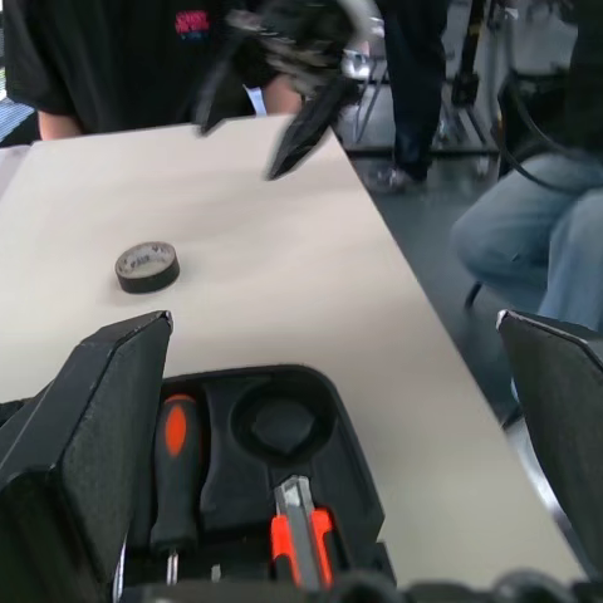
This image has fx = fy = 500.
The tape measure is roughly 1.9 in across.
